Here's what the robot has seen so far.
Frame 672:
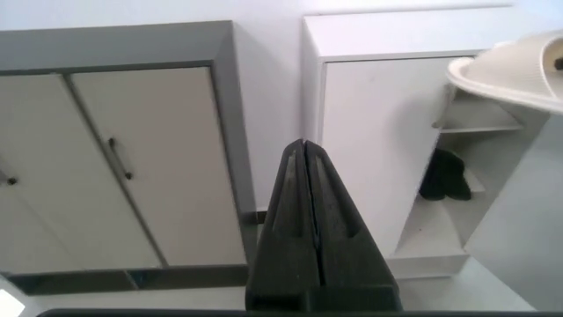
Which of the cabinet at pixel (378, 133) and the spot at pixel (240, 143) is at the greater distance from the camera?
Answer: spot at pixel (240, 143)
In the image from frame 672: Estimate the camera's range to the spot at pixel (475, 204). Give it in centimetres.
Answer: 82.4
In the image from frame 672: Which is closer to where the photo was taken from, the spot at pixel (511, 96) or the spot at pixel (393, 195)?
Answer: spot at pixel (511, 96)
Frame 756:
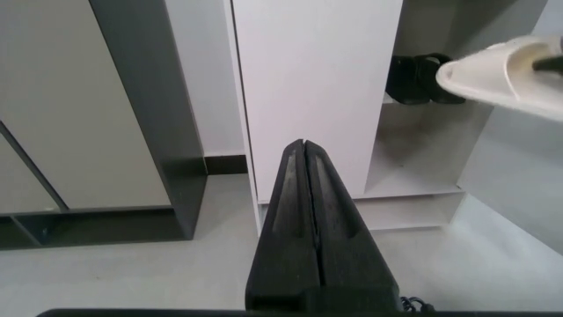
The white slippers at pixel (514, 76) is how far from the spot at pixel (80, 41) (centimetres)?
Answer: 56.0
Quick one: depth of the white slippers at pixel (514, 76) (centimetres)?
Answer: 29.7
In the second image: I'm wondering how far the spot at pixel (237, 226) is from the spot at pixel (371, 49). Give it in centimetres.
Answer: 54.4
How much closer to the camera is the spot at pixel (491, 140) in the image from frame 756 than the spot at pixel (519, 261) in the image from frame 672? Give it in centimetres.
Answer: 16.3
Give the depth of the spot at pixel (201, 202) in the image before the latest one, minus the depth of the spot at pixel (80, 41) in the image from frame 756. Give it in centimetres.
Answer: 25.9
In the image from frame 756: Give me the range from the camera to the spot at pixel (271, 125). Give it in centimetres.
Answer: 53.5
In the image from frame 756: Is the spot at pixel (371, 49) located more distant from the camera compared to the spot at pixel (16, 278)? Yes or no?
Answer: no
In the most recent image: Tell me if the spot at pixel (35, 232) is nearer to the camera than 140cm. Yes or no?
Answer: yes
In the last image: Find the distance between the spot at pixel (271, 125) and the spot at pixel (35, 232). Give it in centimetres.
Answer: 66.0
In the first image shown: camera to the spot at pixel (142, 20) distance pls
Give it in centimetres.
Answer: 68.0
